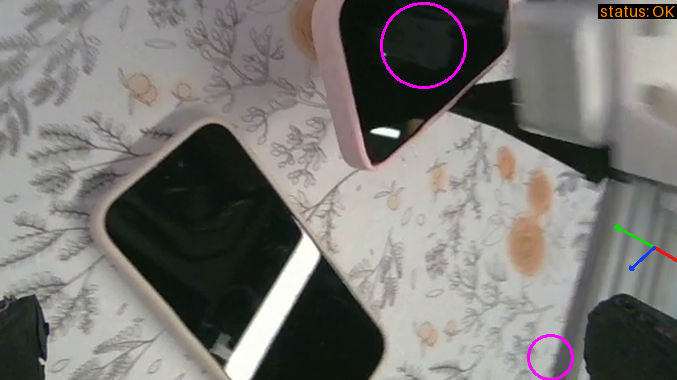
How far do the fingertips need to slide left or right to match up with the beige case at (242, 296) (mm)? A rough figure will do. Roughly 29 mm to the left for the beige case at (242, 296).
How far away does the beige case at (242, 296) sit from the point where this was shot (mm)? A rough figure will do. About 246 mm from the camera.
